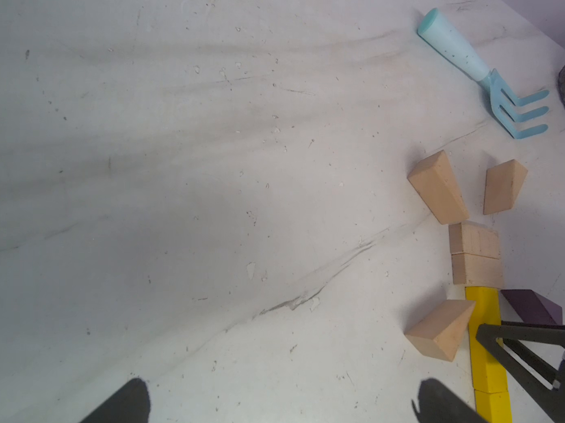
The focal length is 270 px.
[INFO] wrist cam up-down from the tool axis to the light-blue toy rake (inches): up: 5.7
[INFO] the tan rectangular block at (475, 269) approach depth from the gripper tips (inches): 6.7
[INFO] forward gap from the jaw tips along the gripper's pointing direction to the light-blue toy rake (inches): 12.1
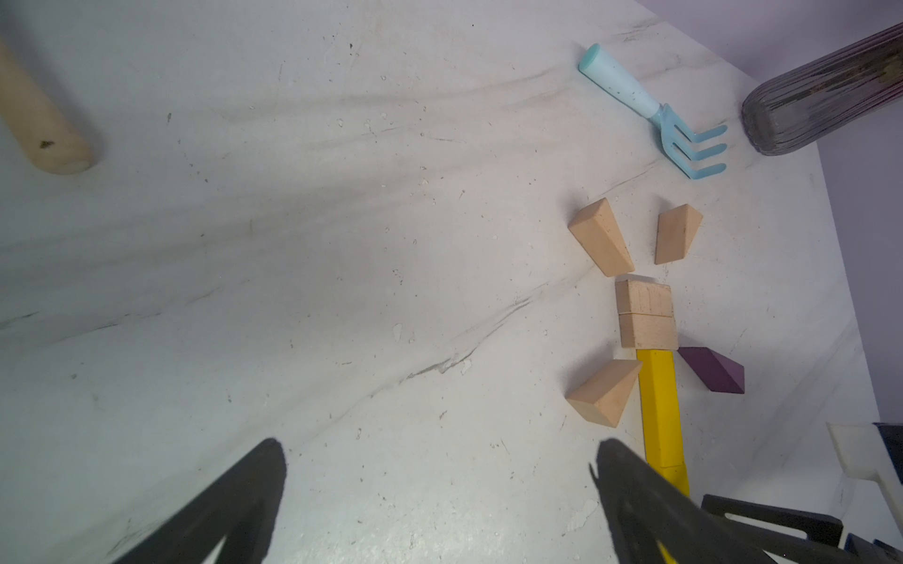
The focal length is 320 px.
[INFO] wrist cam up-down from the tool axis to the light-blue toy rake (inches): up: 4.8
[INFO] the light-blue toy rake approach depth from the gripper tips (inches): 12.7
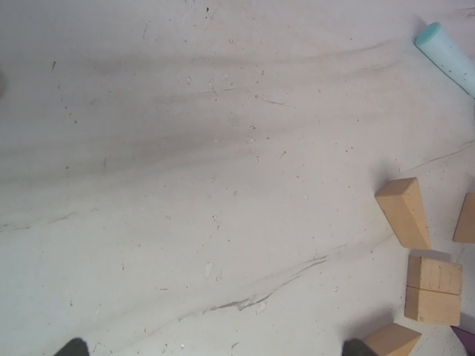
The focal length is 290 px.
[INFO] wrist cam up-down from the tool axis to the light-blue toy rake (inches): up: 3.3
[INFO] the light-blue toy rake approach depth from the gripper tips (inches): 10.9
